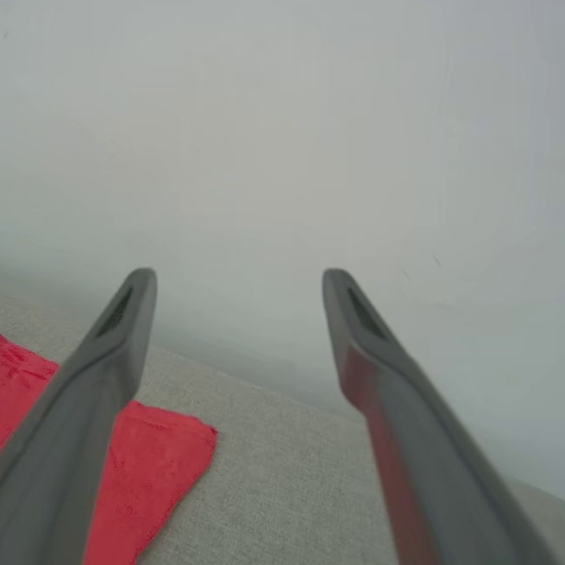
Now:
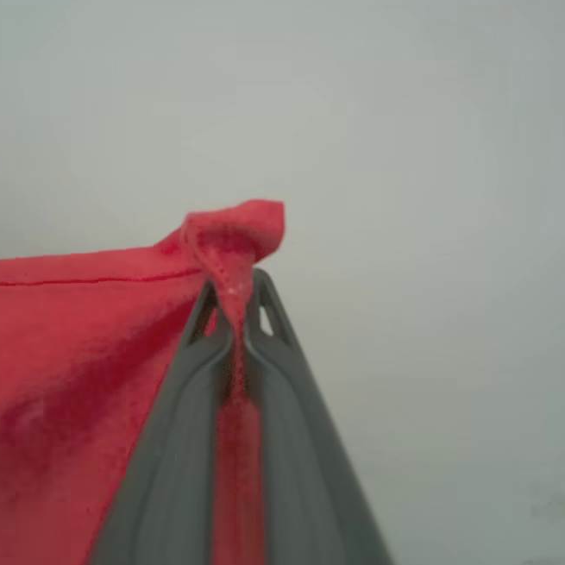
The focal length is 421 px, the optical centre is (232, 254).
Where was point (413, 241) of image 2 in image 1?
[493, 48]
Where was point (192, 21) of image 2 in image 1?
out of view
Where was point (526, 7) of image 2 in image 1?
out of view
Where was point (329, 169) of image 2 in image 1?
out of view
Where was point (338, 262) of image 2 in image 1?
[410, 80]
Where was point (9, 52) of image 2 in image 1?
out of view
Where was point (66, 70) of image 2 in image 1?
out of view
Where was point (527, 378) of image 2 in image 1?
out of view
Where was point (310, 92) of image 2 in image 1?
out of view
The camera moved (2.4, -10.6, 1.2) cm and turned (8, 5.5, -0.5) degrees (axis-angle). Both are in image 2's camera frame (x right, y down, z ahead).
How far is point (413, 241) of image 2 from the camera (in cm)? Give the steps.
Same point in image 1: (493, 48)
Lens distortion: too large to triangulate
Depth ≈ 36.3 cm
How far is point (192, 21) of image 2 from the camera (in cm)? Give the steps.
Same point in image 1: out of view, so can't triangulate
Depth ≈ 37.9 cm
